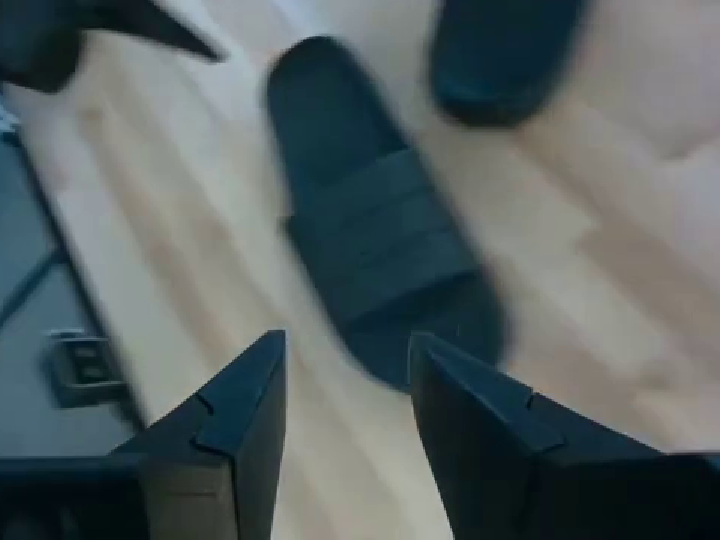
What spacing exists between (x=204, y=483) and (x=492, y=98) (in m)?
0.262

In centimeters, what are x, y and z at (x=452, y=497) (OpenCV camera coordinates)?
(1.6, 3.9, 8.7)

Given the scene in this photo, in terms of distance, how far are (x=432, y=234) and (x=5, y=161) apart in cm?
48.7

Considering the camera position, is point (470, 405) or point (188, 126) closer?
point (470, 405)

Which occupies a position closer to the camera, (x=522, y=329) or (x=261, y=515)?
(x=261, y=515)

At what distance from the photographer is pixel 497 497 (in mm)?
72

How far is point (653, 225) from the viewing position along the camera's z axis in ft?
0.831

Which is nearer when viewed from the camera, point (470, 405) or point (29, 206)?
point (470, 405)

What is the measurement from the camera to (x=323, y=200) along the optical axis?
0.919 ft

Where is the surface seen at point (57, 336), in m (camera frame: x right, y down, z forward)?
(-0.231, 0.051, 0.354)

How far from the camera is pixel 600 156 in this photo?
266 millimetres

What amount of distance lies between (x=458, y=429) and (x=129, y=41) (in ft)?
1.586

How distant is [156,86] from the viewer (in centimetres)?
40.9

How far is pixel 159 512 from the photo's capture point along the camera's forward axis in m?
0.035

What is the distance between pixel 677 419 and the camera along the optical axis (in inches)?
9.44

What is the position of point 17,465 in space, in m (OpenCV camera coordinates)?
(-0.025, 0.014, 0.033)

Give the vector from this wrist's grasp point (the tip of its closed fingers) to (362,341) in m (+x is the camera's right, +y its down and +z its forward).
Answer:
(0.001, 0.020, 0.161)

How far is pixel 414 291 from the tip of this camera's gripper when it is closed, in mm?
147

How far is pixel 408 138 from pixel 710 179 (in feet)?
0.503

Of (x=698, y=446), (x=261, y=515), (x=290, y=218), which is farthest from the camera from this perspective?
(x=290, y=218)

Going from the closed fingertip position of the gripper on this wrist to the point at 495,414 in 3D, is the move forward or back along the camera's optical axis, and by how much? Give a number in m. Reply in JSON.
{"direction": "back", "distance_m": 0.037}

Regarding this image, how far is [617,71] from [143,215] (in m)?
0.343

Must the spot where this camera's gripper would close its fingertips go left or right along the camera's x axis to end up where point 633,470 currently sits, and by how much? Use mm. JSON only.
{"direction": "right", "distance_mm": 26}

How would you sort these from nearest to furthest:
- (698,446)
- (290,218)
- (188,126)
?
(698,446) < (290,218) < (188,126)

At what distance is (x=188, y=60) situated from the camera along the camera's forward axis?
1.303ft

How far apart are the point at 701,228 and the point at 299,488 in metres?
0.260

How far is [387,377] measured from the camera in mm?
271
